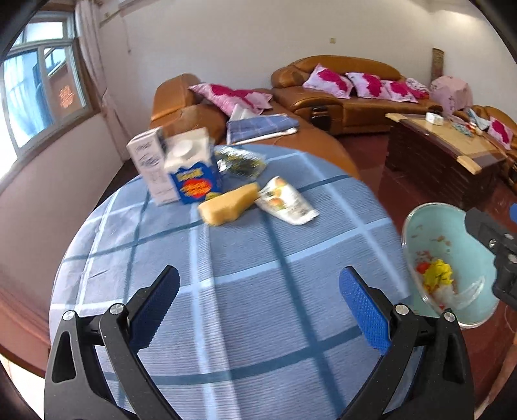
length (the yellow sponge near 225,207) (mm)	85
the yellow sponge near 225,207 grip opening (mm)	38
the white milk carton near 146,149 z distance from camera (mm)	259
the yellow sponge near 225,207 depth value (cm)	25.7
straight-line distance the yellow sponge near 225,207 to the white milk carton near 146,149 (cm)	15.7
